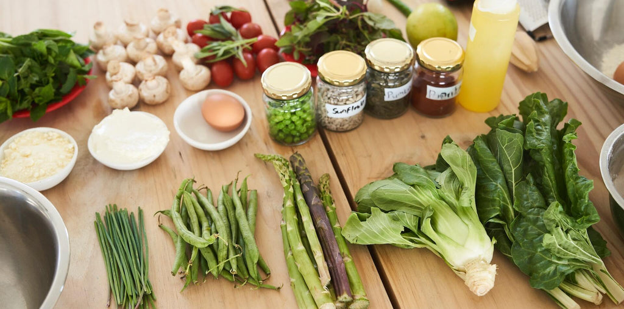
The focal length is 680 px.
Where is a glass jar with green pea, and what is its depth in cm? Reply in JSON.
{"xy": [289, 103], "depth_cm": 78.0}
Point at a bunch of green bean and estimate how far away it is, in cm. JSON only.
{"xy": [216, 235], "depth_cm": 71.1}
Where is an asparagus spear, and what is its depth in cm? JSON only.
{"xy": [322, 229], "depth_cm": 72.7}
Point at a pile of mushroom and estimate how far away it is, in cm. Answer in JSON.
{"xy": [147, 60], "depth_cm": 91.1}
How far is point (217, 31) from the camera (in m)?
0.956
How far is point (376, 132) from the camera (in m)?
0.864
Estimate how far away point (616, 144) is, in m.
0.696
